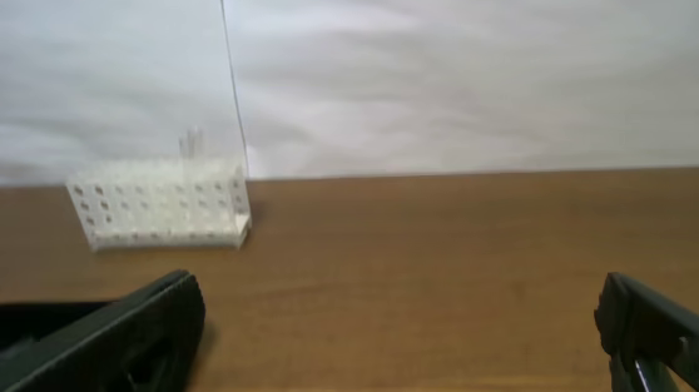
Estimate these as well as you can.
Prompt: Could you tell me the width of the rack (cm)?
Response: 10.2

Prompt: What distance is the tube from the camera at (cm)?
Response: 46.1

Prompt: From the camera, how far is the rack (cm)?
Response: 46.1

